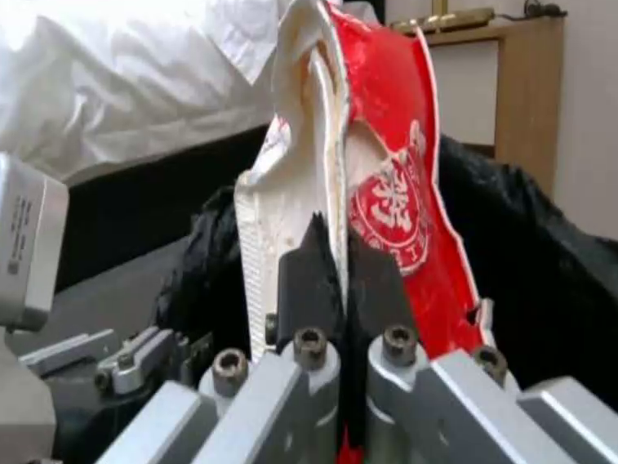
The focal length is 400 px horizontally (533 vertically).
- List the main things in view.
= Gripper, red and white package, black plastic bag, white bedding, wooden furniture
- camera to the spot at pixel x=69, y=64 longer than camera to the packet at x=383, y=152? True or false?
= True
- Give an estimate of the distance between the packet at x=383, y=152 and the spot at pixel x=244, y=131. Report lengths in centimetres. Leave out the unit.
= 75.7
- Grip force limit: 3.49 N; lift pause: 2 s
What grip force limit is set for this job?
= 3.49 N
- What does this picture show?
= A robot gripper is holding a crumpled red and white package over a black plastic bag, with white bedding behind it.
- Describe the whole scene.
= A gripper with dark fingertips and grey metal links is pinching a torn, crumpled red and white package with a round emblem on it. Black plastic sheeting or a bag lies around the package. White bedding is at the upper left, and a piece of light wooden furniture stands against a pale wall at the upper right.
